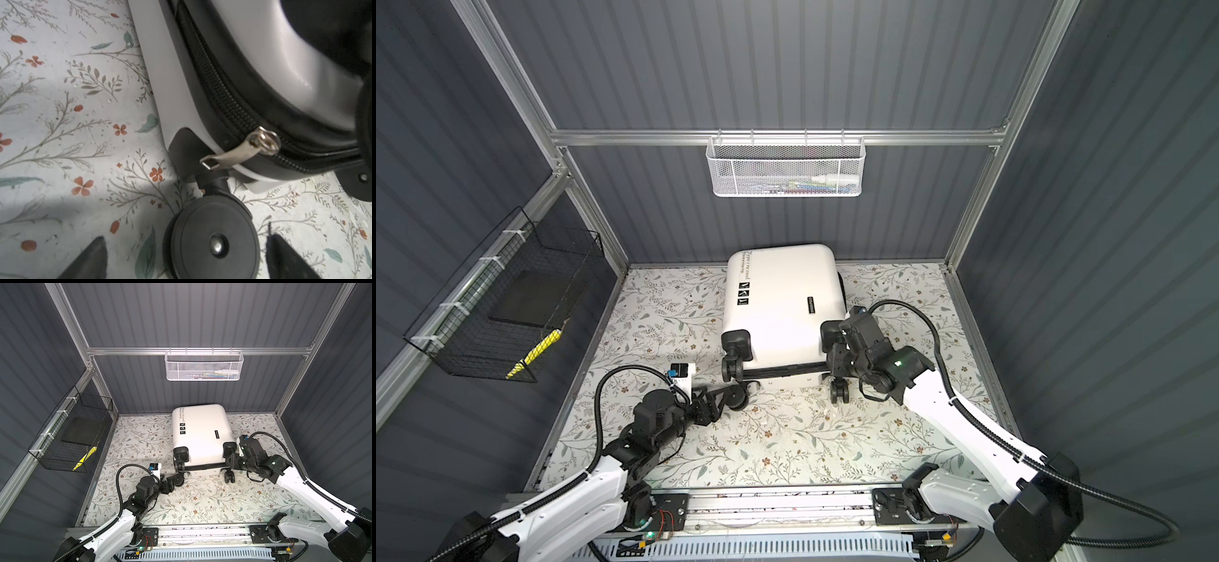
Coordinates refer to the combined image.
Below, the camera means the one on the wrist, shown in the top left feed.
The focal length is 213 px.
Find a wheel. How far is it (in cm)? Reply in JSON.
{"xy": [211, 256], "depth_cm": 12.6}
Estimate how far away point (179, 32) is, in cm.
12.6
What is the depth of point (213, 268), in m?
0.123
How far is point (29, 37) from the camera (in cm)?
19.6
